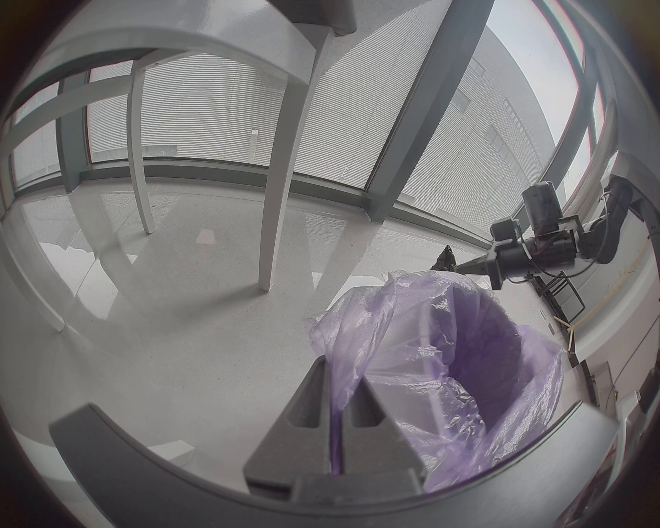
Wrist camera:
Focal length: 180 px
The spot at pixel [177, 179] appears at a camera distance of 512 mm.
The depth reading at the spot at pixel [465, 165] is 741 mm.
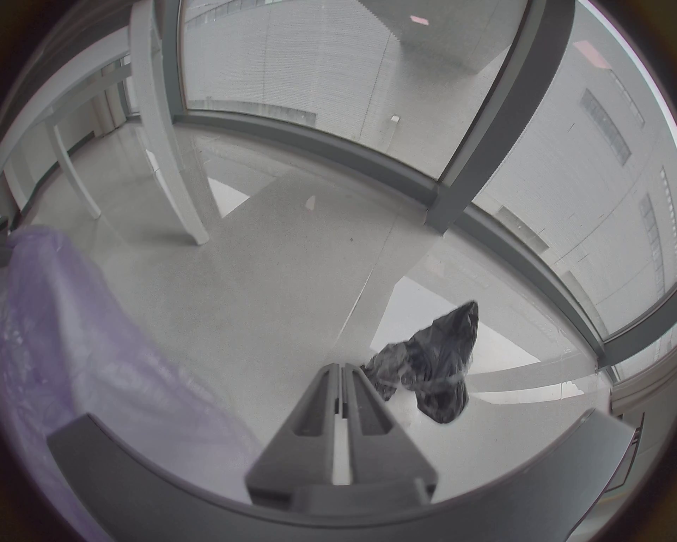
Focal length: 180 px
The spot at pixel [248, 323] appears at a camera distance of 263 mm.
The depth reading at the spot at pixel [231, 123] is 580 mm.
